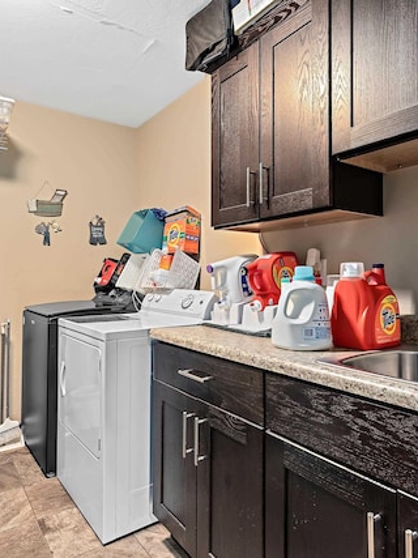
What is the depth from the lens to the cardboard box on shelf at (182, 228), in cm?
254.5
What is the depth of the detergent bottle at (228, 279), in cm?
188.6
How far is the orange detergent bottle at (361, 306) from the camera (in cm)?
132.4
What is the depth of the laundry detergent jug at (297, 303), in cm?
127.2
